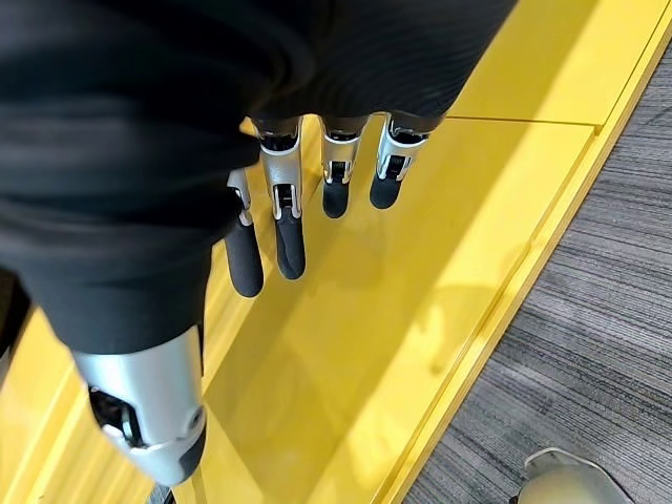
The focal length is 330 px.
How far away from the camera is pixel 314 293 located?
1.740 feet

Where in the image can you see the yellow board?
[420,273]

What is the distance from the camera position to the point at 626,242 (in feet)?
1.32

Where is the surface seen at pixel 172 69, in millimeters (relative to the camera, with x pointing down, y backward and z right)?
(-27, -46, -20)

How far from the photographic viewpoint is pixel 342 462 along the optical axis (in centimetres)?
43.6

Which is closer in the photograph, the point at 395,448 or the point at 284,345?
the point at 395,448

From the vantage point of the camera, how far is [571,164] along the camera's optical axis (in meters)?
0.38

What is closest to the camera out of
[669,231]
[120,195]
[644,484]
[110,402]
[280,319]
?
[120,195]

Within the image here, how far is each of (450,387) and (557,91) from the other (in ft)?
1.25

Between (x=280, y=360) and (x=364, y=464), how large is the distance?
193mm

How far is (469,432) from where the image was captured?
444 mm

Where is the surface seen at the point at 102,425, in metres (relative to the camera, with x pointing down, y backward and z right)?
(0.035, -0.073, -0.048)

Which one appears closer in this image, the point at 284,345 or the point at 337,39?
the point at 337,39

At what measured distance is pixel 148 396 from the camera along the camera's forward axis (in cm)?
7.1

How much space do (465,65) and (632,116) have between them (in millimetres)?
539

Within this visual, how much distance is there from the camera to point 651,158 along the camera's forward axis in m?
0.41

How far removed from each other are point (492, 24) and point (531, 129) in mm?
422

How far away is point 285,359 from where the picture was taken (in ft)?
1.74
